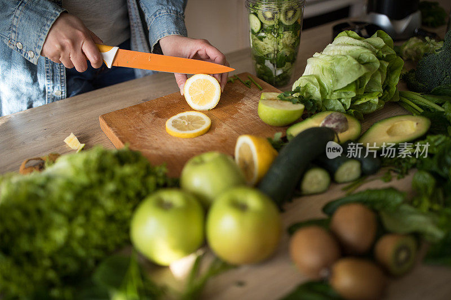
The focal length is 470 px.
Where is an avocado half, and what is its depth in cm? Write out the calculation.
Location: (317, 122)
Edges: (290, 126), (361, 128)
Span in pixels = sqrt((361 - 290)^2 + (128 - 126)^2) = 71 px
Actual span ≈ 9.9 cm
Distance from the camera = focal length * actual span / span in pixels = 470 * 9.9 / 71 = 65.5 cm
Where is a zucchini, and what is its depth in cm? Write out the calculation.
Location: (294, 163)
Edges: (268, 195), (323, 127)
Span in pixels = sqrt((323 - 268)^2 + (195 - 127)^2) = 87 px
Actual span ≈ 10.5 cm
Distance from the camera = focal length * actual span / span in pixels = 470 * 10.5 / 87 = 56.7 cm
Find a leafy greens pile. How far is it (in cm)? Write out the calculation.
Location: (352, 74)
Edges: (295, 94), (402, 59)
Span in pixels = sqrt((402 - 295)^2 + (94 - 59)^2) = 113 px
Actual span ≈ 16.8 cm
Distance from the camera = focal length * actual span / span in pixels = 470 * 16.8 / 113 = 69.9 cm
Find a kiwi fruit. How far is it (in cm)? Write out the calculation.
Location: (314, 251)
Edges: (305, 227), (323, 277)
Span in pixels = sqrt((323 - 305)^2 + (277 - 227)^2) = 53 px
Actual span ≈ 5.4 cm
Distance from the camera = focal length * actual span / span in pixels = 470 * 5.4 / 53 = 47.9 cm
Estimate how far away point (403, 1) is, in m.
0.972
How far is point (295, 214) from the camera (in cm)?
56.1
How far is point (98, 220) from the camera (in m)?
0.482
